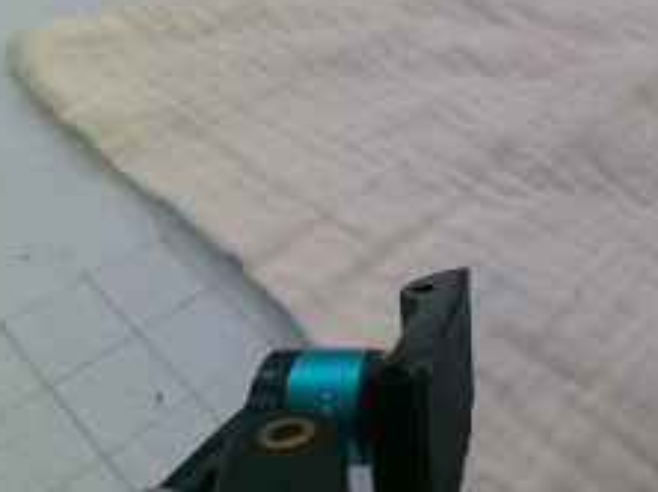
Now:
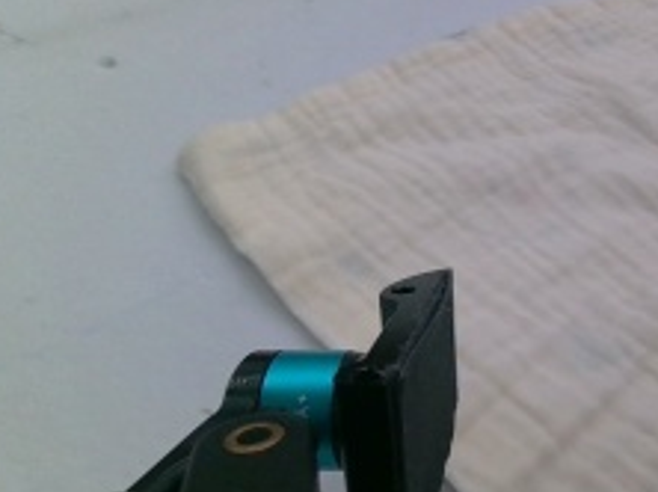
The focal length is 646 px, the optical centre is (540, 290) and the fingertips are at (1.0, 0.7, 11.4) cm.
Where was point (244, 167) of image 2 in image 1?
[76, 55]
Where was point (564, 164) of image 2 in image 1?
[404, 41]
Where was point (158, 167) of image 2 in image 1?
out of view
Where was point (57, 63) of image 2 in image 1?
out of view
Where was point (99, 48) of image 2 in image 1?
out of view
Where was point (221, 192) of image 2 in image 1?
[48, 74]
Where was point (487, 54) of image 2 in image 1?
out of view
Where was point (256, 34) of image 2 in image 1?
out of view
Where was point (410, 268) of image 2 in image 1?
[242, 128]
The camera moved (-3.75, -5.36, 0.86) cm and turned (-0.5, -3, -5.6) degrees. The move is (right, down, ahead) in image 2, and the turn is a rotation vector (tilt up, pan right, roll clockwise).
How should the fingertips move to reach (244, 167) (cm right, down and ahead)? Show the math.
Same point in image 1: (76, 55)
Lens distortion: small
Corrected for the turn = (76, 55) rotated by (0.5, 3, 5.6) degrees = (148, 15)
Parallax in y = 15 - 167 = -152 px
Pixels from centre = 15 - 290 = -275 px
Depth = (focal length * move down - pixels from centre * move ahead) / parallax = (646 * (-5.36) - (-275) * 0.86) / (-152) = (-3462.56 - (-236.5)) / (-152) = -3226.06 / (-152) = 21.2 cm
Right of the camera = (x - centre x) * depth / focal length = (244 - 540) * 21.2 / 646 = -9.7 cm
Down from the camera = (y - centre y) * depth / focal length = (167 - 290) * 21.2 / 646 = -4.0 cm
From the fingertips = (right, down, depth) - fingertips = (-9.7, -4.0, 21.2) - (1.0, 0.7, 11.4) = (-10.7, -4.7, 9.8) cm
Would closing now pinch that exact spot? no
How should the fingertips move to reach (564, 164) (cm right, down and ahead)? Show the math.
Same point in image 1: (404, 41)
Lens distortion: small
Corrected for the turn = (404, 41) rotated by (0.5, 3, 5.6) degrees = (463, 26)
Parallax in y = 26 - 164 = -138 px
Pixels from centre = 26 - 290 = -264 px
Depth = (focal length * move down - pixels from centre * move ahead) / parallax = (646 * (-5.36) - (-264) * 0.86) / (-138) = (-3462.56 - (-227.04)) / (-138) = -3235.52 / (-138) = 23.4 cm
Right of the camera = (x - centre x) * depth / focal length = (564 - 540) * 23.4 / 646 = 0.9 cm
Down from the camera = (y - centre y) * depth / focal length = (164 - 290) * 23.4 / 646 = -4.6 cm
From the fingertips = (right, down, depth) - fingertips = (0.9, -4.6, 23.4) - (1.0, 0.7, 11.4) = (-0.1, -5.3, 12.0) cm
Would closing now pinch that exact spot? no
